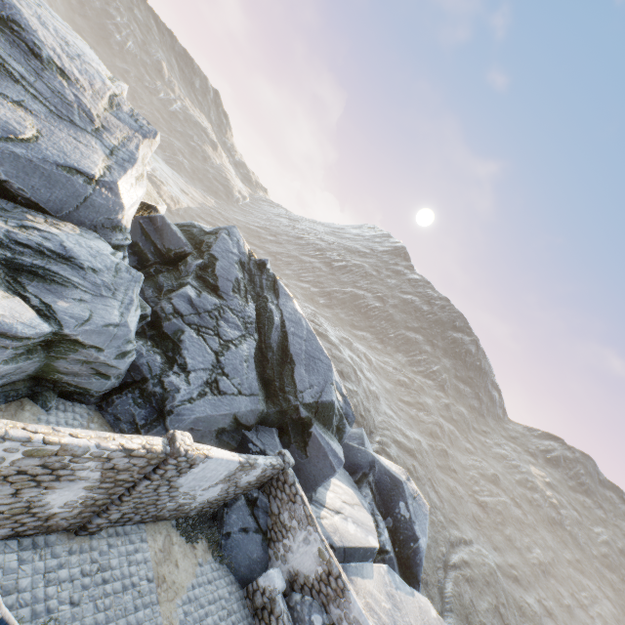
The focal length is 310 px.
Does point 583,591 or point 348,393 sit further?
point 583,591

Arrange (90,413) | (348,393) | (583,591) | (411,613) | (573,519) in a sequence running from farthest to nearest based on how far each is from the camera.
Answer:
1. (573,519)
2. (583,591)
3. (348,393)
4. (411,613)
5. (90,413)

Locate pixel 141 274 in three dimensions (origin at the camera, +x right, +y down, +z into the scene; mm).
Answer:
(-6534, -1433, 11914)

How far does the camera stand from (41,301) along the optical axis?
830 cm

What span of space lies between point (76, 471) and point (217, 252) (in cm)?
1208

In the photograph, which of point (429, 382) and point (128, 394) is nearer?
point (128, 394)

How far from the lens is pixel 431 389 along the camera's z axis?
73750 mm

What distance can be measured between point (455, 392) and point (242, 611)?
79870 mm

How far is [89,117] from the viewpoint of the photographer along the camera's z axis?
12.8 m

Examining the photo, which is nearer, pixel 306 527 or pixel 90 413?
pixel 90 413

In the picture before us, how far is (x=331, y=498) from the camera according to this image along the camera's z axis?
50.5ft

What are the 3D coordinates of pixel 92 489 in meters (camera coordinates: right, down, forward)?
(-4.80, 3.86, 6.80)

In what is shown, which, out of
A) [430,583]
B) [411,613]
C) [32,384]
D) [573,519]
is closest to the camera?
[32,384]

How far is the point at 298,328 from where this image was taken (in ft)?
58.3

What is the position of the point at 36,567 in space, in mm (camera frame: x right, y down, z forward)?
(-5745, 5318, 6508)

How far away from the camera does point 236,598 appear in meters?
10.2

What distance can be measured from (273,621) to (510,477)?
70.8 m

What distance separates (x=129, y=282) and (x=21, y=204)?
153 inches

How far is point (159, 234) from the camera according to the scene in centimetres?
1636

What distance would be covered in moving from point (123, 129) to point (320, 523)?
64.7 feet

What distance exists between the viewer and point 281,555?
11.3 meters

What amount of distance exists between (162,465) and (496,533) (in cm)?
5509

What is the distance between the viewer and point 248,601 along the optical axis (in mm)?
10359
